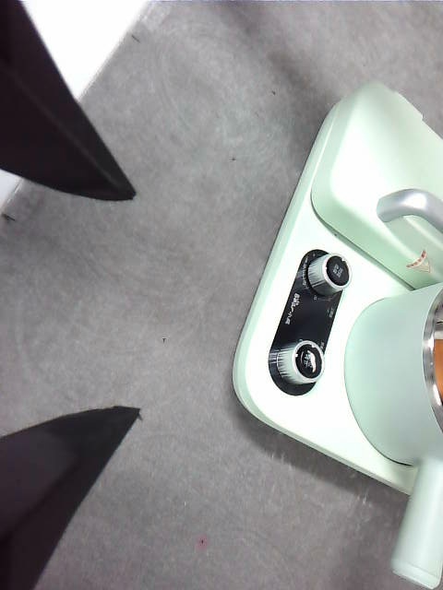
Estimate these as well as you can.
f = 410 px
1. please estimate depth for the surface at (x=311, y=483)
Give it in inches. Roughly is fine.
15
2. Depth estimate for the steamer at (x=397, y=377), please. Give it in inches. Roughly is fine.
12
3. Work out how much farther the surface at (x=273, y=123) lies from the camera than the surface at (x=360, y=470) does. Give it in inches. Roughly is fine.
4
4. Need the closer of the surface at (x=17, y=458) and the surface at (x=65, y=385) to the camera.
surface at (x=17, y=458)
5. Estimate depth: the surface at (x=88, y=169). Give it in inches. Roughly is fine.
4
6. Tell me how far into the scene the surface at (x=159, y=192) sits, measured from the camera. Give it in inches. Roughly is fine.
15
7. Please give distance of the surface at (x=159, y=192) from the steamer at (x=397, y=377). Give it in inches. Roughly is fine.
10
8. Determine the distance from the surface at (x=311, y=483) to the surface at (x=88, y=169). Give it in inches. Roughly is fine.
15
